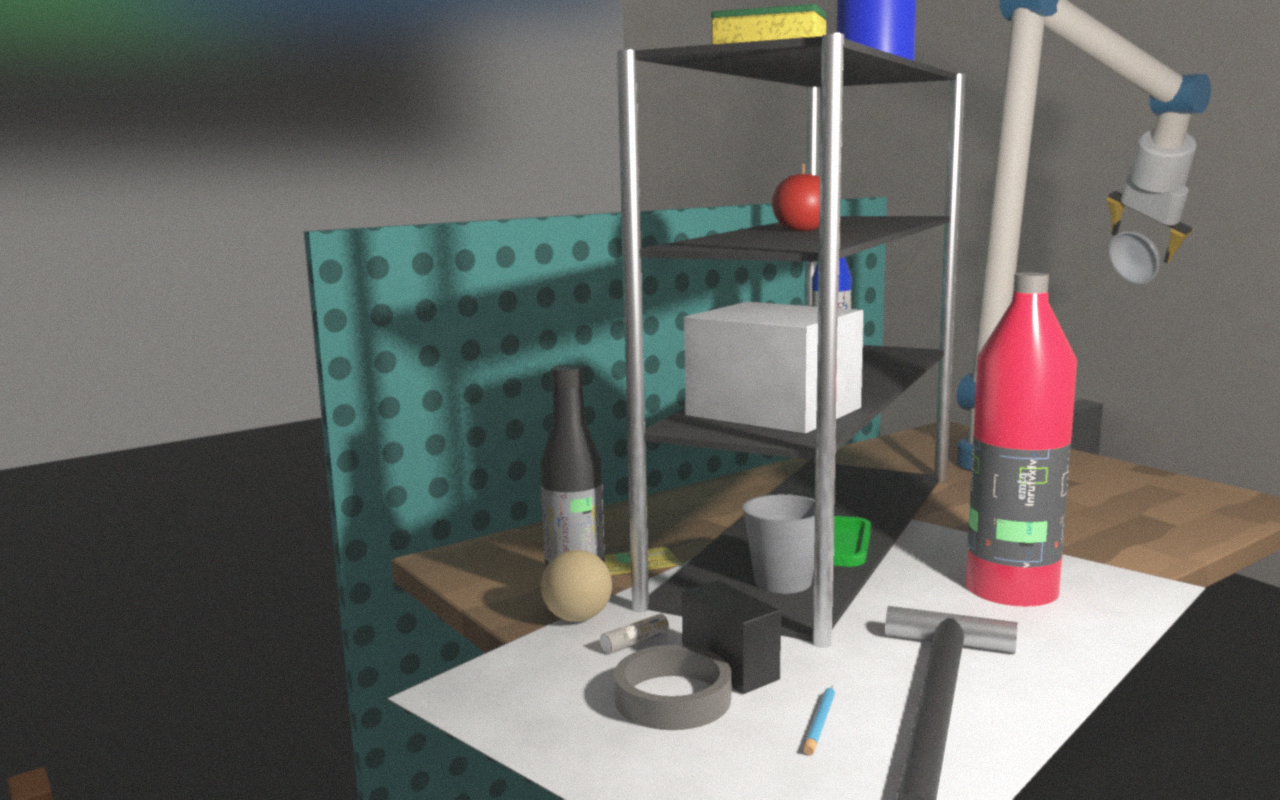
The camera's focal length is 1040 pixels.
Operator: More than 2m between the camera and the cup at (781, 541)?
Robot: no
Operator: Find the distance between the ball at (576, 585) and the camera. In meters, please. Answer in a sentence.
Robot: From the viewpoint of this photo, the ball at (576, 585) is 0.94m away.
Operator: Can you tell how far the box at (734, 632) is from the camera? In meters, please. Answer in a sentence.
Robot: In camera coordinates, the box at (734, 632) has a depth of 0.83m.
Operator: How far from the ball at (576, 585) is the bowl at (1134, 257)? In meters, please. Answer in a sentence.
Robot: The actual distance between the bowl at (1134, 257) and the ball at (576, 585) is close to 1.12m.
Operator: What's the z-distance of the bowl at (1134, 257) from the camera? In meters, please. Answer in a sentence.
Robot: The depth of the bowl at (1134, 257) is 1.60m.
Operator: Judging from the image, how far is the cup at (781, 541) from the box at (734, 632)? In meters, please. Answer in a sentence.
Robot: The vector from the cup at (781, 541) to the box at (734, 632) has a length of 0.18m.
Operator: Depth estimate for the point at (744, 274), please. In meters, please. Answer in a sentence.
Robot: The z-distance from the camera to the point at (744, 274) is 1.57m.
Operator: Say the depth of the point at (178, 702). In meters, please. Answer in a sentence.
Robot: Looking through the camera, the point at (178, 702) is about 2.51m away.
